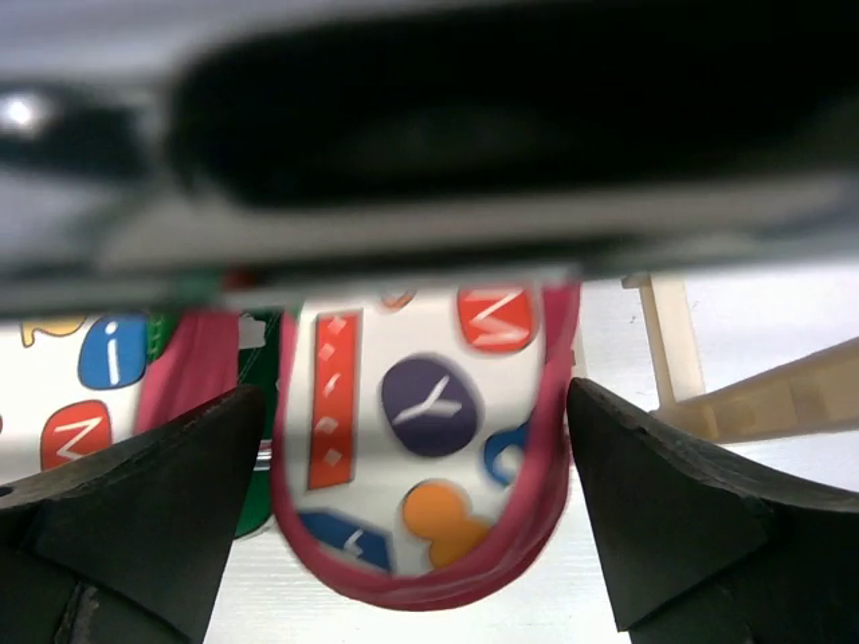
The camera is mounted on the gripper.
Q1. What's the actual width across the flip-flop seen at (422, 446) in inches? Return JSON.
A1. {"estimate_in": 2.9}

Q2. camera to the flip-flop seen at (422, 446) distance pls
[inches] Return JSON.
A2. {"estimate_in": 5.0}

